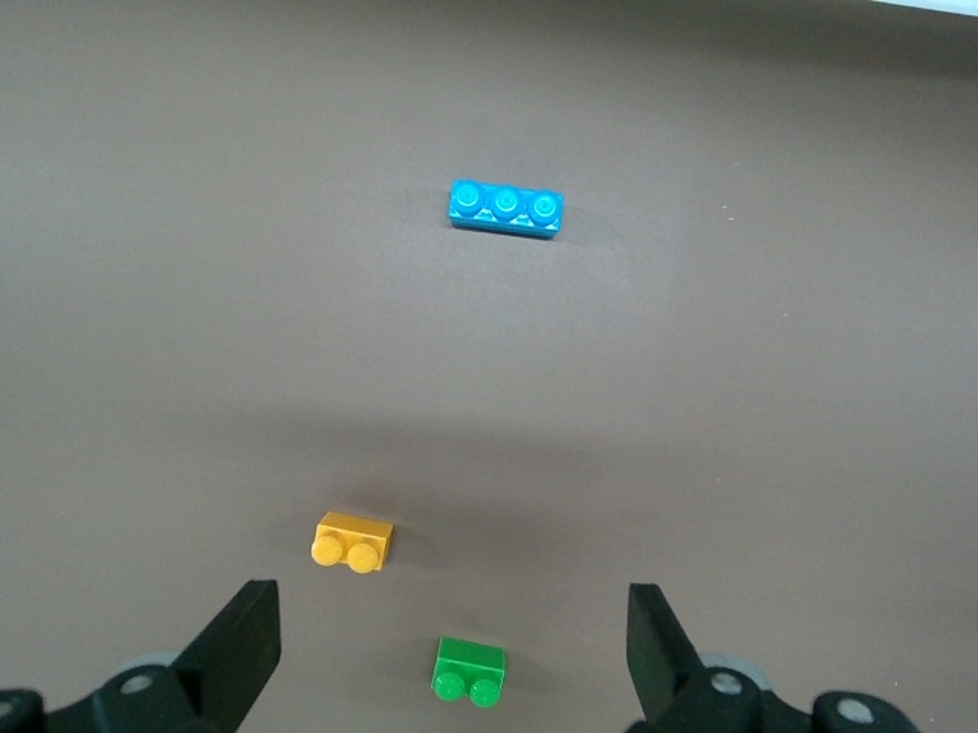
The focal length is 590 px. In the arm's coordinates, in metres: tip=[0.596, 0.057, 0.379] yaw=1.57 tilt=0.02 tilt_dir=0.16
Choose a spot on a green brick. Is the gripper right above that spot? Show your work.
Green brick: pixel (469, 668)
Where the gripper would land: (482, 395)
Offset right in the image ≈ -0.015 m
Offset up in the image ≈ -0.241 m
Image right, in the arm's axes = (cos(yaw), sin(yaw)) = (cos(1.57), sin(1.57)) = (0.001, 1.000)
Image up, in the arm's axes = (-sin(yaw), cos(yaw)) = (-1.000, 0.001)
Move = offset right × image right + offset up × image up = -0.015 × (0.001, 1.000) + (-0.241) × (-1.000, 0.001) = (0.241, -0.015) m
New position = tip + move = (0.596, 0.057) + (0.241, -0.015) = (0.837, 0.042) m
Length of the move = √(0.241² + (-0.015)²) = 0.241 m
Lined up (within 0.02 m)? 0.241 ≥ 0.02, so no
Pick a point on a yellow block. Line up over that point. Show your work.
Yellow block: pixel (352, 541)
Where the gripper would land: (482, 395)
Offset right in the image ≈ -0.115 m
Offset up in the image ≈ -0.120 m
Image right, in the arm's axes = (cos(yaw), sin(yaw)) = (cos(1.57), sin(1.57)) = (0.001, 1.000)
Image up, in the arm's axes = (-sin(yaw), cos(yaw)) = (-1.000, 0.001)
Move = offset right × image right + offset up × image up = -0.115 × (0.001, 1.000) + (-0.120) × (-1.000, 0.001) = (0.120, -0.115) m
New position = tip + move = (0.596, 0.057) + (0.120, -0.115) = (0.716, -0.058) m
Length of the move = √(0.120² + (-0.115)²) = 0.166 m
Already lined up (within 0.02 m)? 0.166 ≥ 0.02, so no
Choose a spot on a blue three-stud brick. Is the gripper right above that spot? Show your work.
Blue three-stud brick: pixel (494, 206)
Where the gripper would land: (482, 395)
Offset right in the image ≈ 0.014 m
Offset up in the image ≈ 0.163 m
Image right, in the arm's axes = (cos(yaw), sin(yaw)) = (cos(1.57), sin(1.57)) = (0.001, 1.000)
Image up, in the arm's axes = (-sin(yaw), cos(yaw)) = (-1.000, 0.001)
Move = offset right × image right + offset up × image up = 0.014 × (0.001, 1.000) + 0.163 × (-1.000, 0.001) = (-0.163, 0.014) m
New position = tip + move = (0.596, 0.057) + (-0.163, 0.014) = (0.433, 0.071) m
Length of the move = √((-0.163)² + 0.014²) = 0.164 m
Lined up (within 0.02 m)? 0.164 ≥ 0.02, so no
